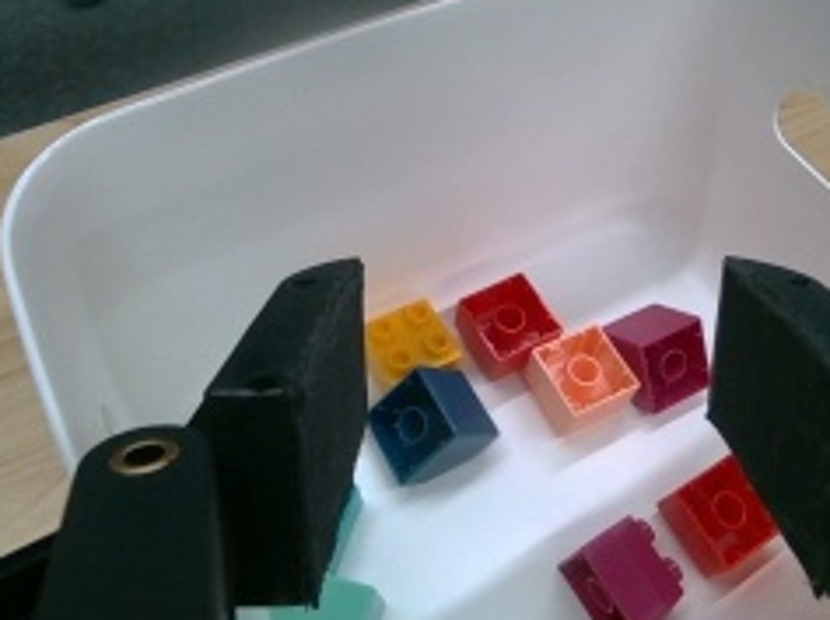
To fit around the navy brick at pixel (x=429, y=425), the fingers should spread 4cm.
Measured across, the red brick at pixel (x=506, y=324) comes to 4cm.
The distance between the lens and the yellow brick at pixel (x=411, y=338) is 30cm.
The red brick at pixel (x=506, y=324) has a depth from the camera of 31cm.
